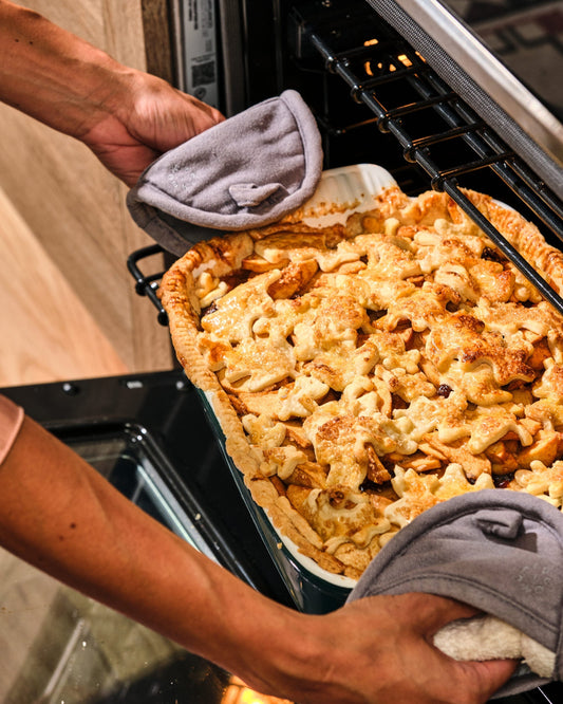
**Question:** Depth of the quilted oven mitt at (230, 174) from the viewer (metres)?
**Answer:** Roughly 1.048 m from the viewpoint.

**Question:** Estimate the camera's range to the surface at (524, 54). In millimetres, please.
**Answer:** Estimated at 784 mm.

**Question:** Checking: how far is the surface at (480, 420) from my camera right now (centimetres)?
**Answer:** Roughly 92.0 cm.

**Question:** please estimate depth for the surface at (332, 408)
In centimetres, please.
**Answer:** 94.2 cm from the camera.

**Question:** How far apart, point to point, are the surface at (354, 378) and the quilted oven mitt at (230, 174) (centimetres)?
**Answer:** Best guess: 21.8 cm.

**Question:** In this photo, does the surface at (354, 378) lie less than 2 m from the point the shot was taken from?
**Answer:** Yes.

